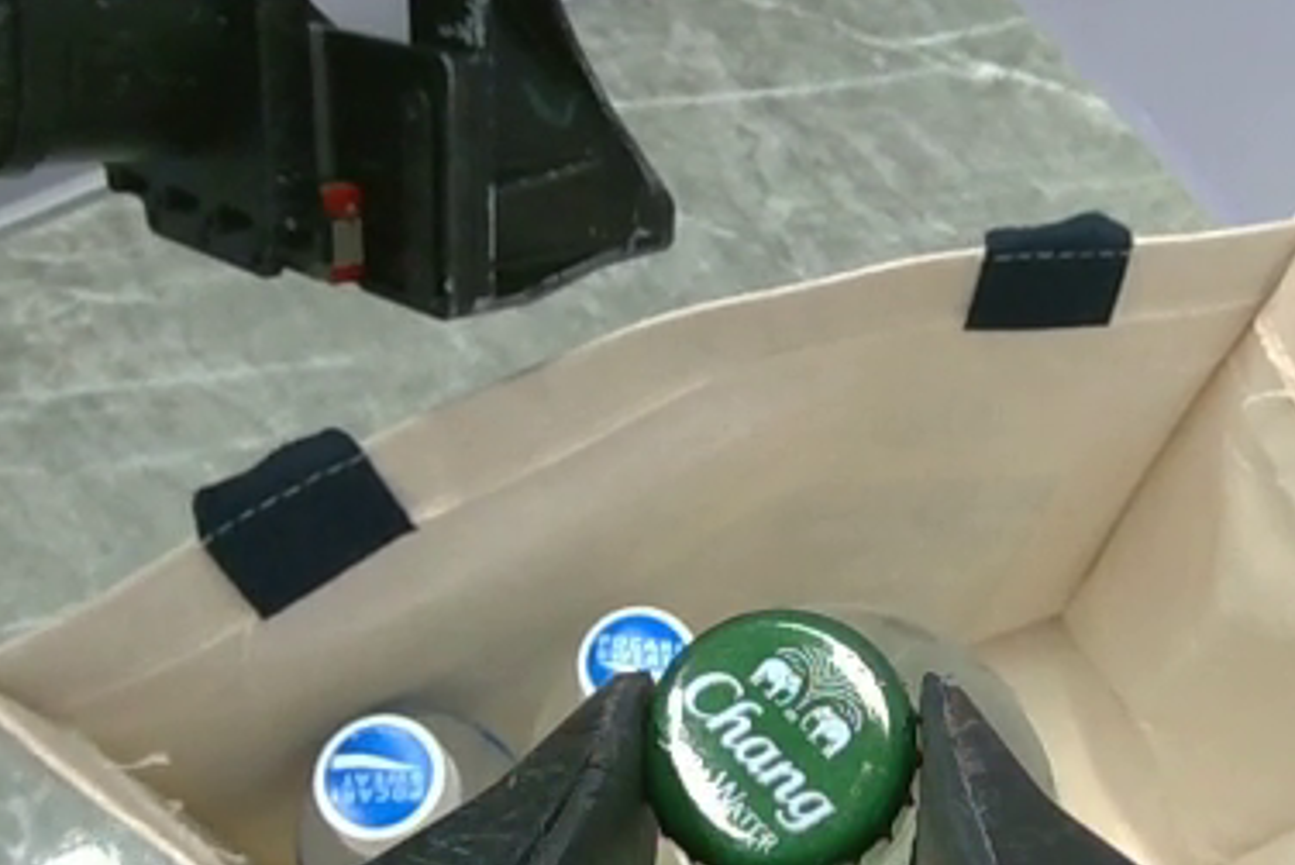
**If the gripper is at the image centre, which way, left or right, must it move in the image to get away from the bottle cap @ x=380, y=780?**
Right

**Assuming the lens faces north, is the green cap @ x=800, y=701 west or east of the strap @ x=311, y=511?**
East

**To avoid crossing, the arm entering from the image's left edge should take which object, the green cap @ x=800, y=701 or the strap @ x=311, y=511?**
The strap

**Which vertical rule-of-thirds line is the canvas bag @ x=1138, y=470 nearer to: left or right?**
Right

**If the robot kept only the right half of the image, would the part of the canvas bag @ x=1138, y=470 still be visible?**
Yes

